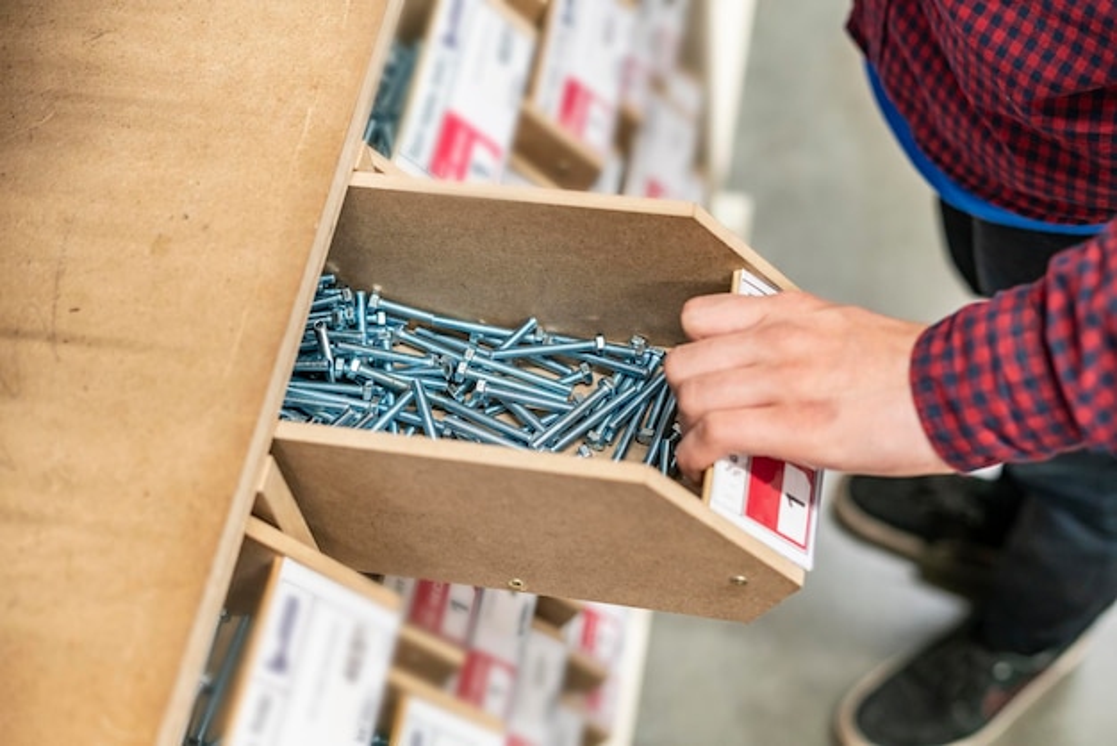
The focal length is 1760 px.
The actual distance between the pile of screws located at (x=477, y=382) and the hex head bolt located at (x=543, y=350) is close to 43 mm.
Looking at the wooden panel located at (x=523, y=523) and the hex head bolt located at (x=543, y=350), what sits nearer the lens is the wooden panel.
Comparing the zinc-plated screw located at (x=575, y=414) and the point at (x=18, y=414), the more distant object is the zinc-plated screw located at (x=575, y=414).
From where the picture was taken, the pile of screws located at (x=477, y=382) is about 945 mm away.
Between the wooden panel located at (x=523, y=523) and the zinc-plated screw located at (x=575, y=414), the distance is 115 mm.
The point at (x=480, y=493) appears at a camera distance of 808 mm.
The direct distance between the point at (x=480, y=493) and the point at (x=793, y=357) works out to 159 mm.
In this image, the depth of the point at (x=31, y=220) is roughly 845 mm.
